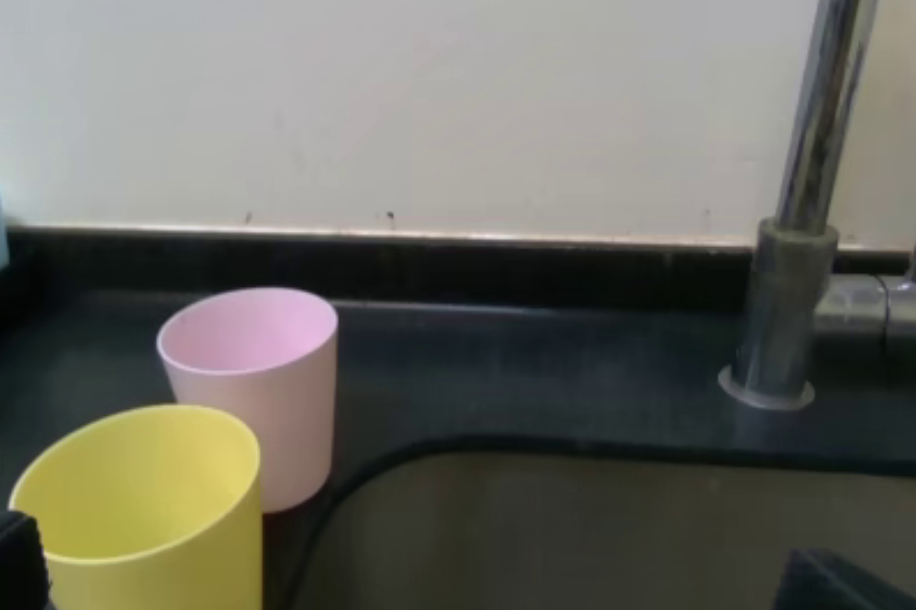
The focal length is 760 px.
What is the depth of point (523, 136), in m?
0.48
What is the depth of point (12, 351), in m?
0.48
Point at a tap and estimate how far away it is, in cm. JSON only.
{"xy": [818, 159], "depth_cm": 36.3}
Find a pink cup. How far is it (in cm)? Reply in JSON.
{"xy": [252, 392], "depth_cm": 30.0}
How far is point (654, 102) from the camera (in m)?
0.47
